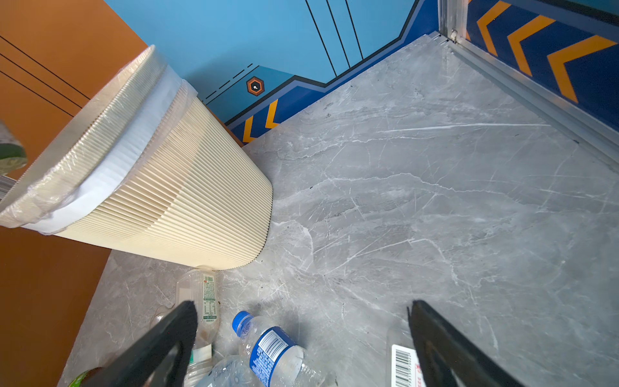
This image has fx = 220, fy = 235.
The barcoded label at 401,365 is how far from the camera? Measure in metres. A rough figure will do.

About 0.21 m from the camera.

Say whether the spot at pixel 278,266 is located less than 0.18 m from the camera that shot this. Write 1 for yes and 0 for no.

0

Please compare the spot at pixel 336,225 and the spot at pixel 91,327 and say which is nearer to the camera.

The spot at pixel 336,225 sits closer.

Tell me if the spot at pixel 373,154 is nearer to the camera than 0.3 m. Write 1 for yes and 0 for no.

0

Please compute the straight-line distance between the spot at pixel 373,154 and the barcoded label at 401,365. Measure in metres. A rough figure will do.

I'd say 0.29 m.

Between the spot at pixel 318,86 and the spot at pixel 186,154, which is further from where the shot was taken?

My answer is the spot at pixel 318,86.

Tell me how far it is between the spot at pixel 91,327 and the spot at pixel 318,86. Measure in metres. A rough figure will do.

Around 0.85 m.

